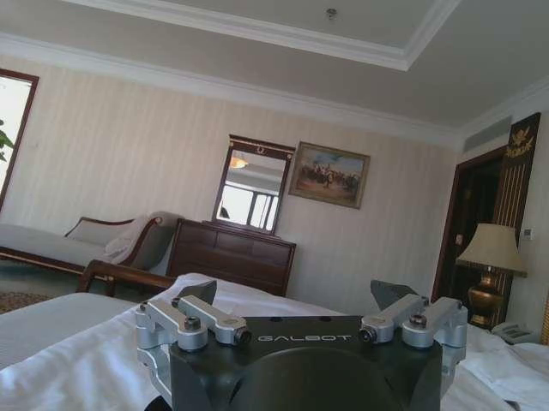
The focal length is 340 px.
Depth of point <190, 27> from the viewer? Roughly is fine. Say it as you would aloud.

two hundred eighty-eight centimetres

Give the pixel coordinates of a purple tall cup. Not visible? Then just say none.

none

Tell me: point <414, 157> or the white sheet seen at <78, 368>, which is nearer the camera? Not visible? Then just say none.

the white sheet seen at <78, 368>

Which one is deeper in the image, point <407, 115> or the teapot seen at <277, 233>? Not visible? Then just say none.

none

